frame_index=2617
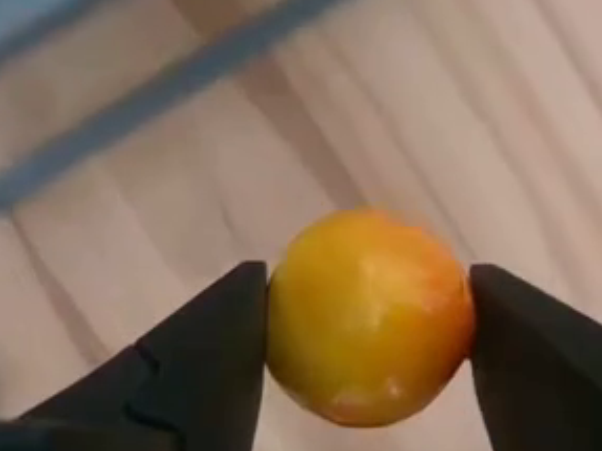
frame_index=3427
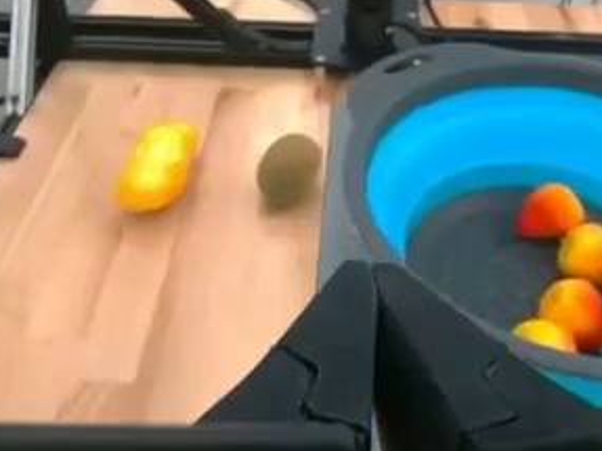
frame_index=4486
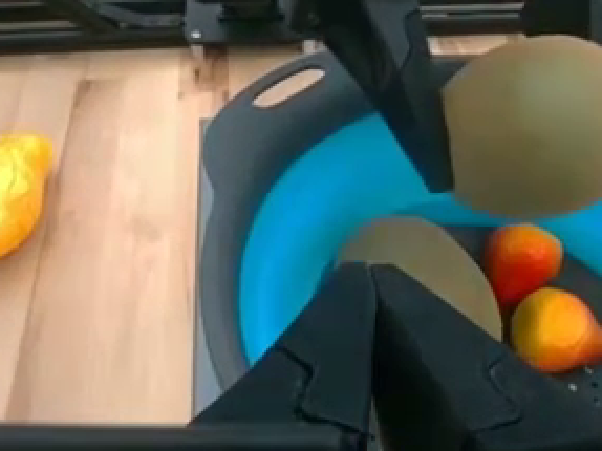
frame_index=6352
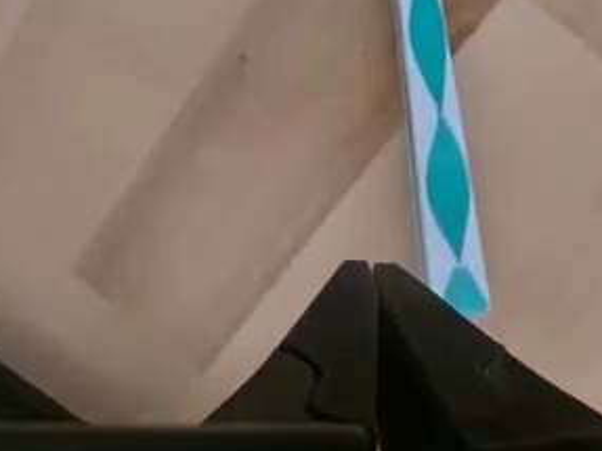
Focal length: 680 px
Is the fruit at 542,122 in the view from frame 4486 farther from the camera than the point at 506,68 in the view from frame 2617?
No.
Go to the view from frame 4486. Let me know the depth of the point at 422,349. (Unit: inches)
3.0 inches.
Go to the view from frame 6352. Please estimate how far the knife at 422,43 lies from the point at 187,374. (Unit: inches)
4.4 inches.
